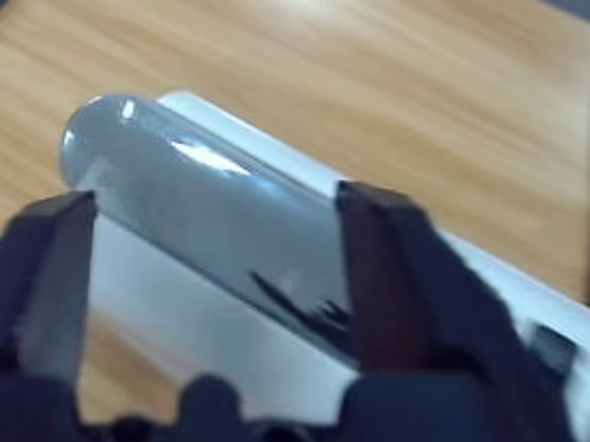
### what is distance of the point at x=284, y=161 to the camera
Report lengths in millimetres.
243

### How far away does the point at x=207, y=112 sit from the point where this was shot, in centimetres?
25.0

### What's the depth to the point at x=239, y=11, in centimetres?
51.7

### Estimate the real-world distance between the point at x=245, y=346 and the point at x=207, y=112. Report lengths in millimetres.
93

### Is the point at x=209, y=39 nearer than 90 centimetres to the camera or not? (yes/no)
Yes

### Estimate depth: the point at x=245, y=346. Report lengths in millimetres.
222

